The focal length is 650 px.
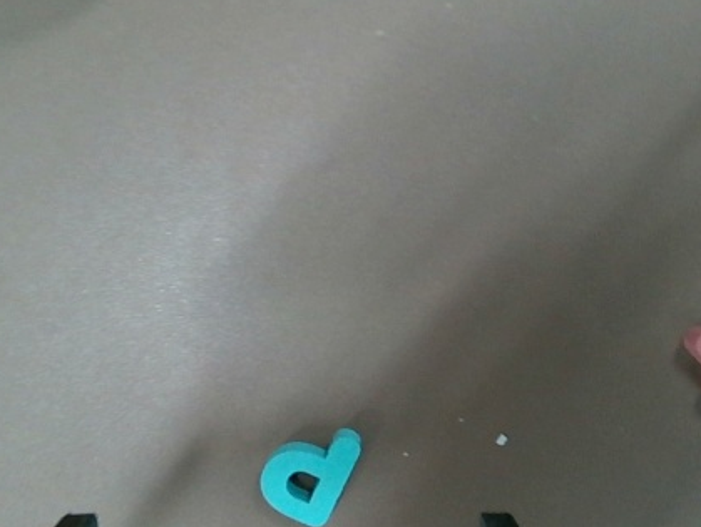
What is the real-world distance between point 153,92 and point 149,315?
0.070 metres

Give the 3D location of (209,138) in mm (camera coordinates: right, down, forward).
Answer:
(-44, -39, 203)

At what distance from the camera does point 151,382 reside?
205 mm

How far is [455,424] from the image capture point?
20.9 centimetres

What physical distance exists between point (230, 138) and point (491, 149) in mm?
82

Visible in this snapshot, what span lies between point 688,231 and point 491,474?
0.330 ft

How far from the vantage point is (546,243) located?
208 mm

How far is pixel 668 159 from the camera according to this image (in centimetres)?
20.9

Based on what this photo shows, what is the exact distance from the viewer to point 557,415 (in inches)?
8.27

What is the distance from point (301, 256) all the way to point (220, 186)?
0.034 meters

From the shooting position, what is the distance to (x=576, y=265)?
0.685 ft

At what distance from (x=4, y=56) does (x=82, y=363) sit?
0.328 ft

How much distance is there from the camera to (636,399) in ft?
0.692

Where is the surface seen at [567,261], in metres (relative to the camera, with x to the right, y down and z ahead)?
(0.069, 0.000, 0.209)

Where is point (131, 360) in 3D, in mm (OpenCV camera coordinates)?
(-70, 31, 204)

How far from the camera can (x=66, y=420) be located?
20.4 cm

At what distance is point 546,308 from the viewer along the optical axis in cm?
20.9

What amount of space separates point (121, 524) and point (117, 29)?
0.519ft
